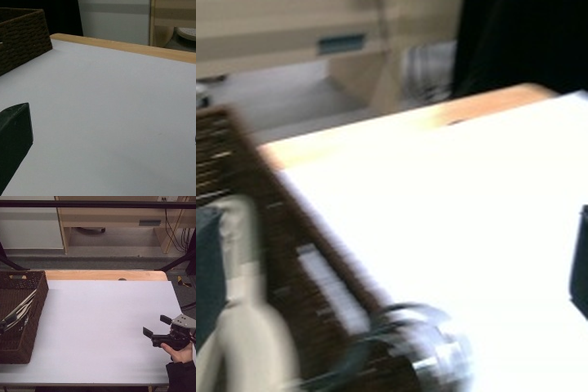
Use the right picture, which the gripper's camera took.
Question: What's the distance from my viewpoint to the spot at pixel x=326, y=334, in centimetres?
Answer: About 25.3 centimetres from the camera.

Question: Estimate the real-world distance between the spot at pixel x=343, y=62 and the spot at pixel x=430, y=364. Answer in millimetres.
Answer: That's roughly 2079 millimetres.

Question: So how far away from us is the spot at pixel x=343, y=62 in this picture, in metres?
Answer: Depth: 2.095 metres.

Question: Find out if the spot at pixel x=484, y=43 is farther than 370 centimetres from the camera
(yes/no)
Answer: no

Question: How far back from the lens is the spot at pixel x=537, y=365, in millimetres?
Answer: 313 millimetres.

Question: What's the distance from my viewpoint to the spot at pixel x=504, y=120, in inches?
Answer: Maybe 25.2 inches.

